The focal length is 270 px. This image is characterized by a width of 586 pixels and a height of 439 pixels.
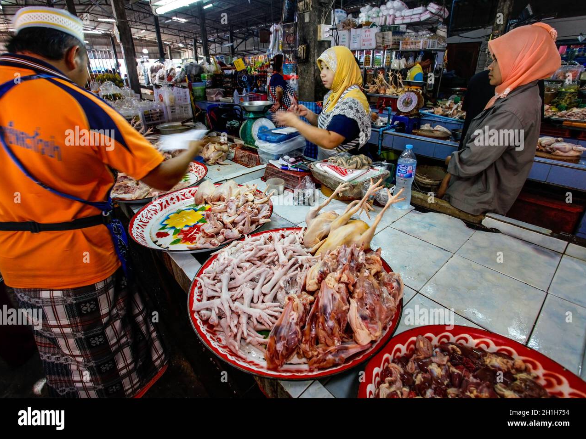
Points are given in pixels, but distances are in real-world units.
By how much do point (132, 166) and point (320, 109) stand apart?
398 centimetres

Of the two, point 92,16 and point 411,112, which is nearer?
point 411,112

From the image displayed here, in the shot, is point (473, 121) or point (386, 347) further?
point (473, 121)

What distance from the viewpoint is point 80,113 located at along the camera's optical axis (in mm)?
1230

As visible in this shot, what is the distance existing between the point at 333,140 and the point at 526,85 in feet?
5.98

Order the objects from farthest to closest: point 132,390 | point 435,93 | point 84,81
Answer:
1. point 435,93
2. point 132,390
3. point 84,81

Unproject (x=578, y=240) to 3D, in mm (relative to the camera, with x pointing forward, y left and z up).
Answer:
(1867, -1977, -145)

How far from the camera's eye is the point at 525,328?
135cm

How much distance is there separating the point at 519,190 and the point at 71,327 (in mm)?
3859

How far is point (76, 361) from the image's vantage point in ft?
5.65

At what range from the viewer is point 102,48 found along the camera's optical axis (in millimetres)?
26400

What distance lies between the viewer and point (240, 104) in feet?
13.9

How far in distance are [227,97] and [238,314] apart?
7.14 metres

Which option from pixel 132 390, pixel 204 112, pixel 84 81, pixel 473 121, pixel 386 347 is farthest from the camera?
pixel 204 112

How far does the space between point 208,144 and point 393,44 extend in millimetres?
6795

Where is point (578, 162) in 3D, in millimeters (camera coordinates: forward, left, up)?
(4132, -4368, 868)

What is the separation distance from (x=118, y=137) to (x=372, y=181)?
1.86 meters

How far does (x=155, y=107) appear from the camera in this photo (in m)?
4.45

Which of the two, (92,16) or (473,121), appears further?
(92,16)

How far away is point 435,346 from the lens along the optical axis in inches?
47.4

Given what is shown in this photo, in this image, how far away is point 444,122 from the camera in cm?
629

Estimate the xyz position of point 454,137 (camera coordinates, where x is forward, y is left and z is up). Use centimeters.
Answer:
(583, -349, 177)

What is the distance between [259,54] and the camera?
82.7ft
